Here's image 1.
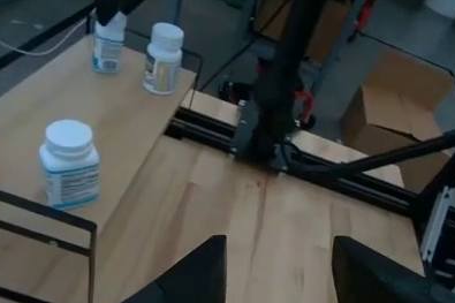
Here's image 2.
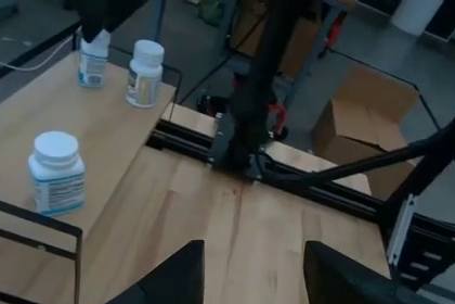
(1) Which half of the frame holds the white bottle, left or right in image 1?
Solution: Left
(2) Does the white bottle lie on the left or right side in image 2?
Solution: Left
